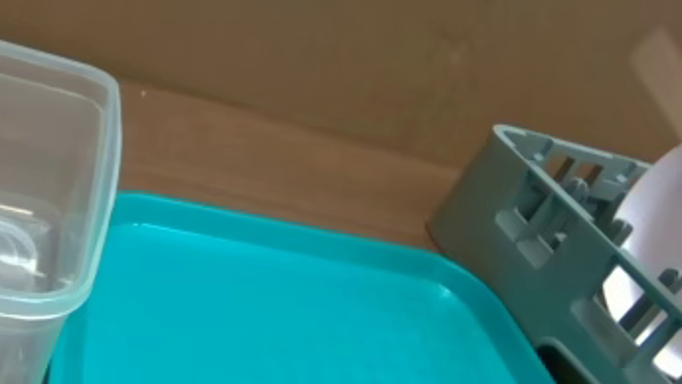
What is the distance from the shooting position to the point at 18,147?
0.321 metres

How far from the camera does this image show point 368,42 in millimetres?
619

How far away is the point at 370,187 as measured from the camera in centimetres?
59.3

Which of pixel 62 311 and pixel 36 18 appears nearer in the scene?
pixel 62 311

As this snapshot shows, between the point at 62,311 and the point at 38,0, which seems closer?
the point at 62,311

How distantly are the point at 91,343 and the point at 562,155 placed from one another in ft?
1.398

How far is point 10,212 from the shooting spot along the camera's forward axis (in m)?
0.336

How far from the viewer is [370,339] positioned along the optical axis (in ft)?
1.321

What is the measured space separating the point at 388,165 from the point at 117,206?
323 millimetres

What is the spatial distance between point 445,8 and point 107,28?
0.312m

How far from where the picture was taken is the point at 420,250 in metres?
0.485

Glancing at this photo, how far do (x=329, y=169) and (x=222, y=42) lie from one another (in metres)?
0.152

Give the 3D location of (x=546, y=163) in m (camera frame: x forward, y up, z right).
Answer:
(0.581, 0.025, 0.171)

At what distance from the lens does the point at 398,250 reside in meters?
0.476

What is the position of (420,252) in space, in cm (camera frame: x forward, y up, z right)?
(48.5, -4.4, 5.5)

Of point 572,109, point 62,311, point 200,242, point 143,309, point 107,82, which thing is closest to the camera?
point 62,311

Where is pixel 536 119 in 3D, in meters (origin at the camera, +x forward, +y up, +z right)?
(0.716, 0.076, 0.201)

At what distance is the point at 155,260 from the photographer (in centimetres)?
37.4

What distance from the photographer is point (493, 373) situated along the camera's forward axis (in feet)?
1.394

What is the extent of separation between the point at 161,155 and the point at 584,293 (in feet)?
1.011

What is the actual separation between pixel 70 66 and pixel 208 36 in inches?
11.08

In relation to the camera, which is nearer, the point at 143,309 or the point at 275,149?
the point at 143,309

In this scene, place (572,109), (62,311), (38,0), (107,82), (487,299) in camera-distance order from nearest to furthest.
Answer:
(62,311) < (107,82) < (487,299) < (38,0) < (572,109)
